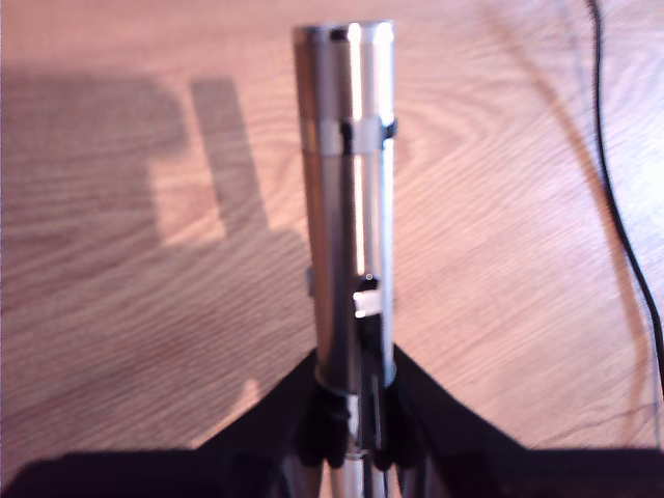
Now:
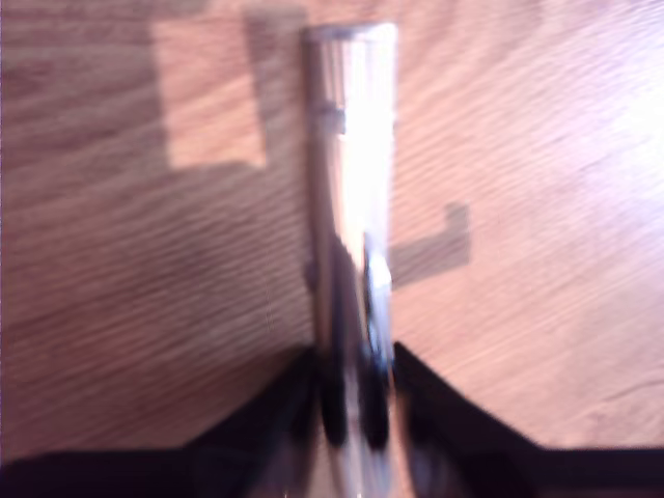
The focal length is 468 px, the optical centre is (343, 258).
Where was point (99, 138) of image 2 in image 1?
[108, 268]
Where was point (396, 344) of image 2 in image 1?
on the gripper
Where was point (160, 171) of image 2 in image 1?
[148, 285]
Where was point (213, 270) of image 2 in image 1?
[187, 350]
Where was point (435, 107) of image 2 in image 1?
hidden
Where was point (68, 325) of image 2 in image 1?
[87, 396]
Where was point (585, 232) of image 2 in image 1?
[486, 298]
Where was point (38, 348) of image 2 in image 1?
[66, 414]
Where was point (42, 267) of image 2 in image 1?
[70, 356]
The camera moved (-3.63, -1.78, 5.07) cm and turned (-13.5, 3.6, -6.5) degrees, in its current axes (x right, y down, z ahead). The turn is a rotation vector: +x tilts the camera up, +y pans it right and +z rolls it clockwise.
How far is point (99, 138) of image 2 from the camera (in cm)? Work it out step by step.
In image 1: (108, 268)
Lens distortion: small
With the camera's turn undone = (108, 268) rotated by (13.5, -3.6, 6.5) degrees = (69, 124)
Parallax in x = 69 - 99 = -30 px
Pixels from centre = 69 - 343 = -274 px
Depth = (focal length × move right - pixels from centre × move ahead) / parallax = (468 × (-3.63) - (-274) × 5.07) / (-30) = (-1698.84 - (-1389.18)) / (-30) = -309.66 / (-30) = 10.3 cm
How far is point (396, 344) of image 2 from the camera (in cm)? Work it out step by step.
In image 1: it moves with the camera, so can't triangulate
Depth by eye ≈ 12.9 cm
